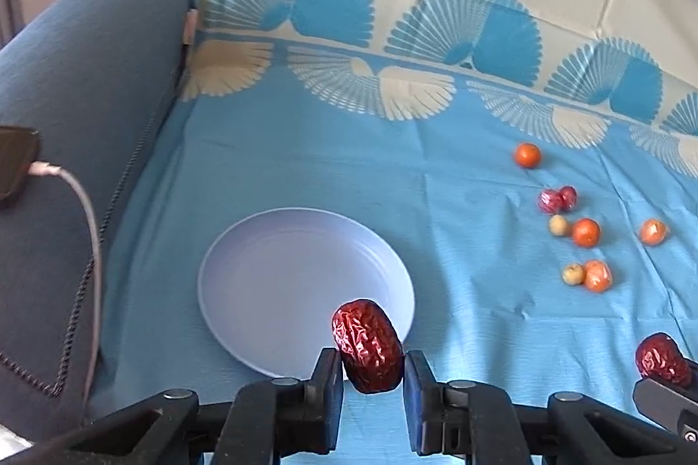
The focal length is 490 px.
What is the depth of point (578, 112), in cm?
82.4
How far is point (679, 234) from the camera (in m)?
0.66
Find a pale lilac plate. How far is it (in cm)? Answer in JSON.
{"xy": [284, 271], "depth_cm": 46.6}
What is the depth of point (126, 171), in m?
0.47
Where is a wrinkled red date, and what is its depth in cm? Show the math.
Position in the image: (367, 344)
Endpoints: (352, 301), (386, 391)
Span in pixels = sqrt((386 - 352)^2 + (391 - 301)^2) = 96 px
Real span: about 3.1 cm
Depth = focal length * real span / span in pixels = 490 * 3.1 / 96 = 15.8 cm
